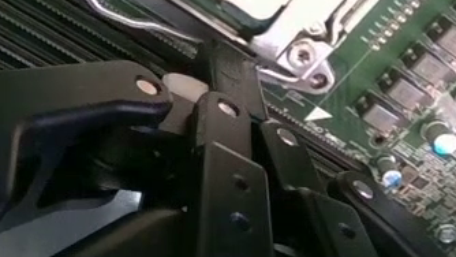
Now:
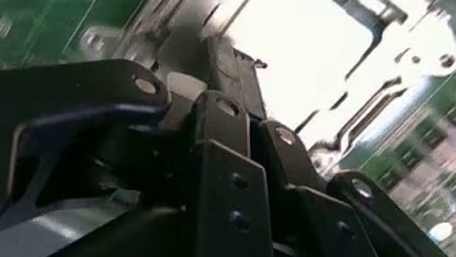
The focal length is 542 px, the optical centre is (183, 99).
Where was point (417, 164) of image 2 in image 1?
[419, 59]
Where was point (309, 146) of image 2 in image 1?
[293, 33]
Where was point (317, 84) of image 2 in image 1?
out of view
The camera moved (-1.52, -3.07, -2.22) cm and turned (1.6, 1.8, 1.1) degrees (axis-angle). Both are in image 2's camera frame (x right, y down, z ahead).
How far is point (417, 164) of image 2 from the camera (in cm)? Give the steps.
Match in image 1: (419, 59)
Lens distortion: small
With the camera's turn undone = (419, 59) rotated by (-1.6, -1.8, -1.1) degrees = (398, 70)
Disparity in y = 70 - 164 = -94 px
Pixels from centre = 70 - 99 = -29 px
Depth = (focal length * move down - pixels from centre * move ahead) / disparity = (542 * (-3.07) - (-29) * (-2.22)) / (-94) = (-1663.94 - 64.38) / (-94) = -1728.32 / (-94) = 18.4 cm
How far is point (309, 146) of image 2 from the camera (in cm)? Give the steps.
Match in image 1: (293, 33)
Lens distortion: small
With the camera's turn undone = (293, 33) rotated by (-1.6, -1.8, -1.1) degrees = (274, 47)
Disparity in y = 47 - 146 = -99 px
Pixels from centre = 47 - 99 = -52 px
Depth = (focal length * move down - pixels from centre * move ahead) / disparity = (542 * (-3.07) - (-52) * (-2.22)) / (-99) = (-1663.94 - 115.44) / (-99) = -1779.38 / (-99) = 18.0 cm
